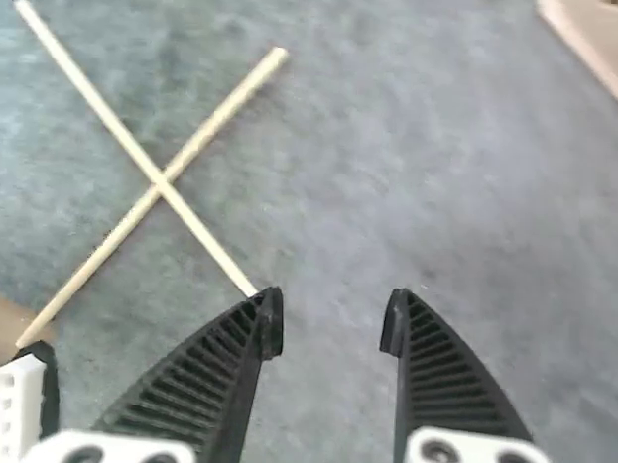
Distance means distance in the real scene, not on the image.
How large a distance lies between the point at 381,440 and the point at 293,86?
0.174 meters

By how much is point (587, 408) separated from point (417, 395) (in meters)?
0.168

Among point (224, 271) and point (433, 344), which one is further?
point (224, 271)

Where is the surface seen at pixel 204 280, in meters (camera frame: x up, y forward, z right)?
(-0.024, 0.218, -0.050)

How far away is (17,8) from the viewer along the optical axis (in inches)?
8.75

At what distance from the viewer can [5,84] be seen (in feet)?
0.730

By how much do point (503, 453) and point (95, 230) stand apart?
20.4 cm

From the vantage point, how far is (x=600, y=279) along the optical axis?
206 millimetres

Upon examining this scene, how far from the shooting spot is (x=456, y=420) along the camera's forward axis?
3.28 inches

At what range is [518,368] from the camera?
0.209 meters

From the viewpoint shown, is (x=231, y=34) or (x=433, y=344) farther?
(x=231, y=34)

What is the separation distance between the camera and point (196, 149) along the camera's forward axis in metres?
0.214

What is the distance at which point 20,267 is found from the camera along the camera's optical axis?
0.223m

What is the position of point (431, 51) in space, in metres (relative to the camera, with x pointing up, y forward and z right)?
(0.085, 0.210, 0.058)

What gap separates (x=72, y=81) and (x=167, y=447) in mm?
204

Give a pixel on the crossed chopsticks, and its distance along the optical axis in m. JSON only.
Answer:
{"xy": [91, 86], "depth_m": 0.220}

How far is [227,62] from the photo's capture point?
0.216 meters

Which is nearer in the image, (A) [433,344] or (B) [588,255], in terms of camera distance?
(A) [433,344]
